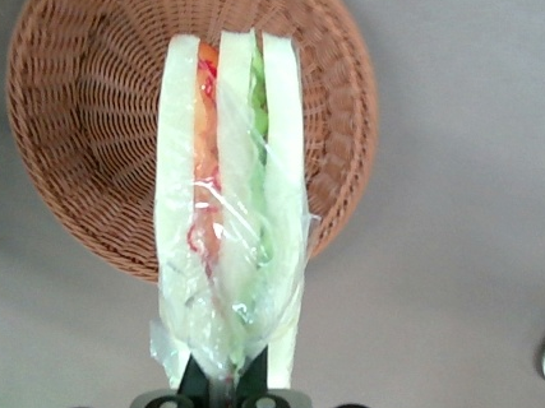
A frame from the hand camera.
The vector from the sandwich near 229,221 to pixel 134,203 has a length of 0.333 m.
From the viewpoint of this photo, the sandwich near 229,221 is 0.150 m away.
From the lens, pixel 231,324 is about 0.146 m away.
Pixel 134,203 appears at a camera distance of 0.462 m.
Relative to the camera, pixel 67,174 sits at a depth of 0.437 m.
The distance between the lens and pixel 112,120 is 0.433 m.
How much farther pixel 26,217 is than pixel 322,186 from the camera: 0.087 m.
